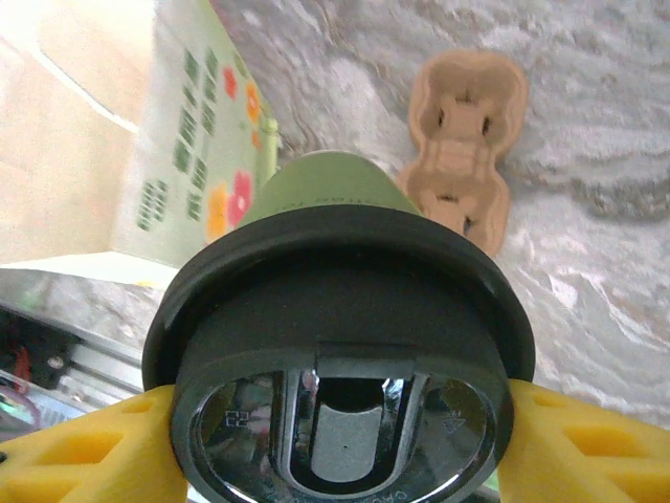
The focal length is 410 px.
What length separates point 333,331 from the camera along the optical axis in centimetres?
6.6

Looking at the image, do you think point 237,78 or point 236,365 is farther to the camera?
point 237,78

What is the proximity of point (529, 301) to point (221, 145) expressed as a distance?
333 mm

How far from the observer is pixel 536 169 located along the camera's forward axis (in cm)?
43.6

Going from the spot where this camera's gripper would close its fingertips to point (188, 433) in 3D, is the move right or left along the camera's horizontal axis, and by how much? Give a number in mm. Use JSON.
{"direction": "left", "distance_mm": 28}

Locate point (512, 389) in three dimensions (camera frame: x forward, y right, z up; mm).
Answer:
(86, 37, -29)

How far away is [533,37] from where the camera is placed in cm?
45.9

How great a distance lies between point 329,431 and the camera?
0.248 feet

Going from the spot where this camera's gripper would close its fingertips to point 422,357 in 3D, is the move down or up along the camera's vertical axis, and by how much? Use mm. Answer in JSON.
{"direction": "up", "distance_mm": 18}

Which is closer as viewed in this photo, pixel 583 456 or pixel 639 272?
pixel 583 456

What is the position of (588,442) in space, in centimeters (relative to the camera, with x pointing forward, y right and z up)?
(7.1, 4.4, -3.3)

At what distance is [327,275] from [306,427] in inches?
1.14

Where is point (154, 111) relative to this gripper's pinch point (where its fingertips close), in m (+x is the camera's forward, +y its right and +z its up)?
(0.149, -0.109, 0.119)

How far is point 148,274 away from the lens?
0.30 metres

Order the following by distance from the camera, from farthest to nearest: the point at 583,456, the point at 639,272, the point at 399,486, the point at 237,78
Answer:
the point at 639,272, the point at 237,78, the point at 399,486, the point at 583,456

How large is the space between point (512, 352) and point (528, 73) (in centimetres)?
46.0

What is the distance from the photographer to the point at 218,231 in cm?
33.6

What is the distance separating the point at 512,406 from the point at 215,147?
30.0 centimetres

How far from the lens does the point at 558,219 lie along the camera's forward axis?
16.65 inches

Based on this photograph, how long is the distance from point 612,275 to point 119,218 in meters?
0.44

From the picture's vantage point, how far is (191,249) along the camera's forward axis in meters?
0.29

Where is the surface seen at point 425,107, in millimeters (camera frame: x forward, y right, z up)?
(400, 87, 142)

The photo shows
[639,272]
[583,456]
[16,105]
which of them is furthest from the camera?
[639,272]

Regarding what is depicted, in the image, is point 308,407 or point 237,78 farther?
point 237,78

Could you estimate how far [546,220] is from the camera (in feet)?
1.40

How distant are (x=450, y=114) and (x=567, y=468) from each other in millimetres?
421

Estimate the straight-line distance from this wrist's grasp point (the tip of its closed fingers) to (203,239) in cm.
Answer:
24.4
